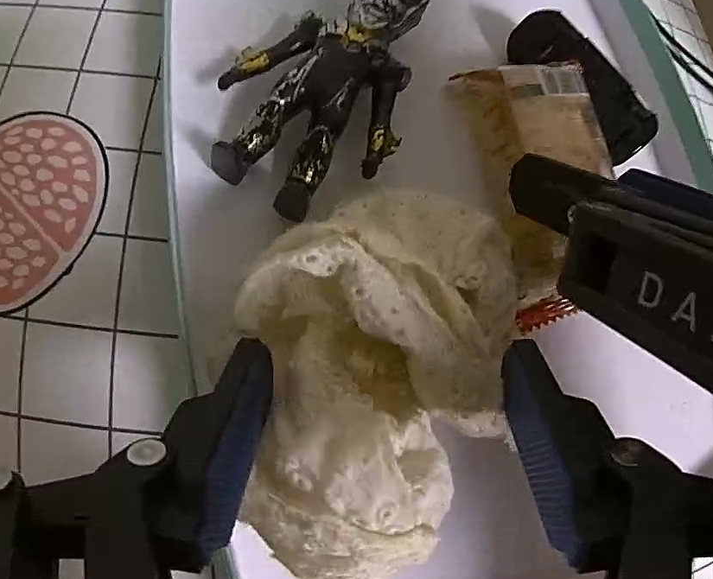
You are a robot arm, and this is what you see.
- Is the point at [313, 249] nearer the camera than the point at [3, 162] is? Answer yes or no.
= Yes.
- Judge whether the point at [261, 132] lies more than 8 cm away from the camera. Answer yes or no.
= Yes.
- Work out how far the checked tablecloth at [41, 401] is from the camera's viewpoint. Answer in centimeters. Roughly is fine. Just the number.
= 14
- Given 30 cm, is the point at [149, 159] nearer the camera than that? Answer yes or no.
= Yes.
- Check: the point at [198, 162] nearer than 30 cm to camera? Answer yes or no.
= Yes.
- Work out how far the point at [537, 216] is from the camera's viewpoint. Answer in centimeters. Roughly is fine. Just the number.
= 15
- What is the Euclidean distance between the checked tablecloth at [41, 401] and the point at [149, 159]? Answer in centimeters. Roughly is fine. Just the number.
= 8
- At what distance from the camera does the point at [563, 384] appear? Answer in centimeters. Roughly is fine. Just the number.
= 19
